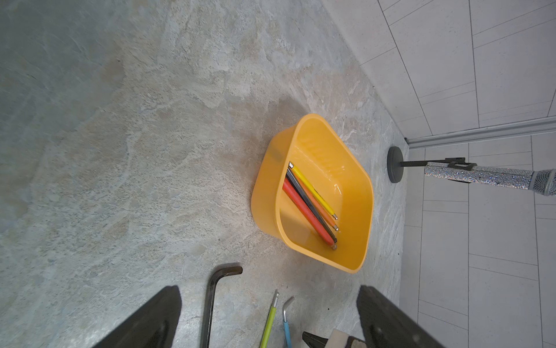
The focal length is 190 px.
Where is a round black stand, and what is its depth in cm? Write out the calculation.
Location: (394, 158)
Opposite edges: (395, 146), (395, 182)
Size in pixels = 182 - 146 = 36 px
Physical size ≈ 10.9 cm
Distance from the camera = focal length × physical size / size in pixels = 190 × 10.9 / 36 = 57.5 cm
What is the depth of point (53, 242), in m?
0.138
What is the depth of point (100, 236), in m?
0.155
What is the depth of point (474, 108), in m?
0.565
